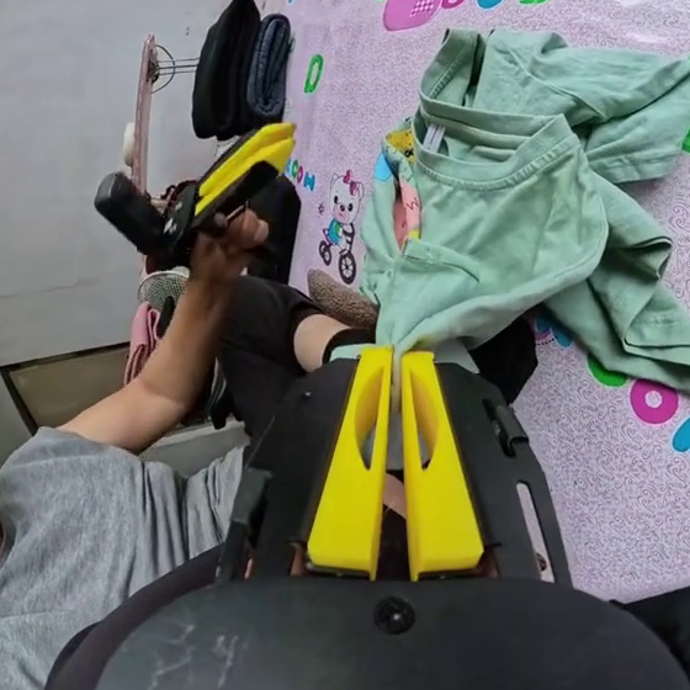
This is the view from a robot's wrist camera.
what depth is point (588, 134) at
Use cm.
23.3 cm
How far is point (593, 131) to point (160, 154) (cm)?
212.3 cm
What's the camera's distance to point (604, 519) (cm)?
29.4 cm
